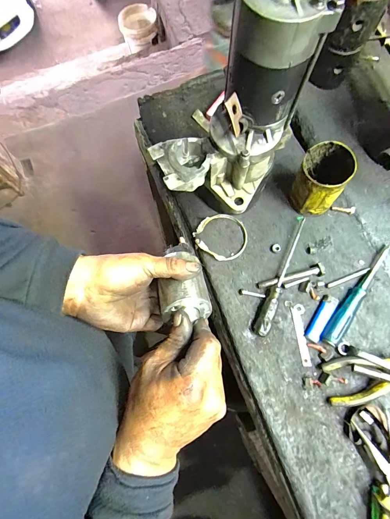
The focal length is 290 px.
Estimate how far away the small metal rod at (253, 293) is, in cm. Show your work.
Edge pixels: (238, 291), (265, 295)
True size ~ 4.6 cm
Size in the image = sqrt((265 - 238)**2 + (295 - 291)**2) = 27 px
Distance = focal length * true size / size in the image = 290 * 4.6 / 27 = 49.4 cm
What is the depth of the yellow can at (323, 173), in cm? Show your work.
Edge pixels: (345, 145), (297, 211)
True size ~ 13.6 cm
Size in the image = sqrt((345 - 297)**2 + (211 - 145)**2) = 82 px
Distance = focal length * true size / size in the image = 290 * 13.6 / 82 = 48.1 cm
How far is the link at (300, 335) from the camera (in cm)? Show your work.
Edge pixels: (296, 304), (309, 367)
True size ~ 10.6 cm
Size in the image = sqrt((309 - 296)**2 + (367 - 304)**2) = 64 px
Distance = focal length * true size / size in the image = 290 * 10.6 / 64 = 48.0 cm
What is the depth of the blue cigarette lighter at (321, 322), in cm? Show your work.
Edge pixels: (332, 296), (309, 341)
True size ~ 8.2 cm
Size in the image = sqrt((332 - 309)**2 + (341 - 296)**2) = 51 px
Distance = focal length * true size / size in the image = 290 * 8.2 / 51 = 46.6 cm
